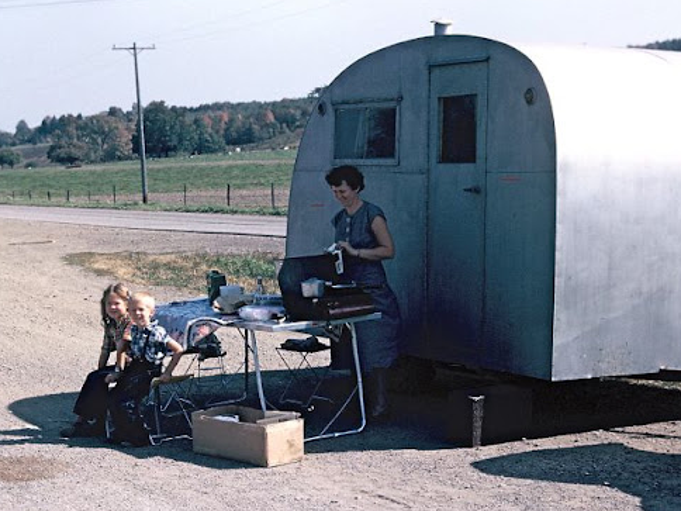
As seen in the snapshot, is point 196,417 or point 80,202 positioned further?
point 80,202

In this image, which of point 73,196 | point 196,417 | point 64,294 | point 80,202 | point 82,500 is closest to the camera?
point 82,500

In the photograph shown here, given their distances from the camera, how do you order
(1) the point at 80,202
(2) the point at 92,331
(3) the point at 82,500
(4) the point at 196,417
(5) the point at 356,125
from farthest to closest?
(1) the point at 80,202 > (2) the point at 92,331 > (5) the point at 356,125 > (4) the point at 196,417 > (3) the point at 82,500

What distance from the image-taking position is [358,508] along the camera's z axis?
6254 millimetres

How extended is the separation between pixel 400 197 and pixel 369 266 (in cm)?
92

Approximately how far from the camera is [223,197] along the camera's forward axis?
4920 cm

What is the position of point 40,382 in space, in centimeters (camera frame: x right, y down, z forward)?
(-265, 112, 1001)

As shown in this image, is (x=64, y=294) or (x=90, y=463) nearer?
(x=90, y=463)

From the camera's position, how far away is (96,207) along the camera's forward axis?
4321 cm

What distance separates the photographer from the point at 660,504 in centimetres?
635

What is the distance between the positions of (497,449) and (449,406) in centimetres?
45

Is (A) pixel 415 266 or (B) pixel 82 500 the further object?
(A) pixel 415 266

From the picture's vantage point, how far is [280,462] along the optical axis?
23.6 ft

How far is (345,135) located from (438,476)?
3520 millimetres

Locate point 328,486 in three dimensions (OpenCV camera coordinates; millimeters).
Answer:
(-71, 1366, 6722)

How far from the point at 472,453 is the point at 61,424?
3.11 m

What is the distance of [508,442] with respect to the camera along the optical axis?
25.7 feet

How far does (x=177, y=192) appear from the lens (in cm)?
5876

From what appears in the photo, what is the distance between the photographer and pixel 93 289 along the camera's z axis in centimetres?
1609

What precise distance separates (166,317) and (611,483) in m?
3.34

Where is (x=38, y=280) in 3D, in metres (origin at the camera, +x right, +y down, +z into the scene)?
(-4.53, 0.38, 17.02)

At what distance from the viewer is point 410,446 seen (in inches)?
304

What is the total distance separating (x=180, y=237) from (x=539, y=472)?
1930 cm
